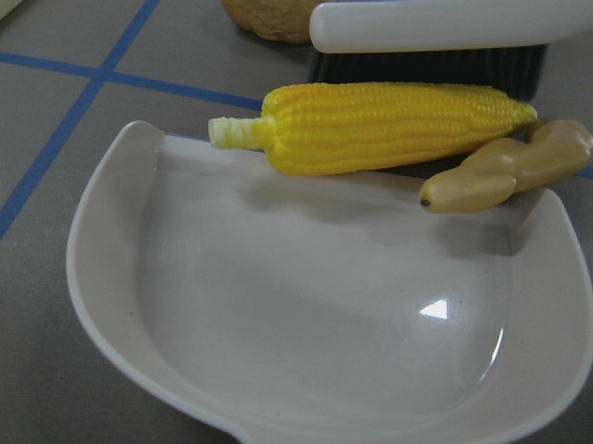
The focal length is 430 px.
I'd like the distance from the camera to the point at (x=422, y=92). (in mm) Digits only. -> 234
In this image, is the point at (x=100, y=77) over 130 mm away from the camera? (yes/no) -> Yes.
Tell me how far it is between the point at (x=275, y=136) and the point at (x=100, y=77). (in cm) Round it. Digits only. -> 16
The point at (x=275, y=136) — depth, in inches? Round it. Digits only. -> 8
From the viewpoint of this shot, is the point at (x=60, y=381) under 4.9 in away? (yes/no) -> No.
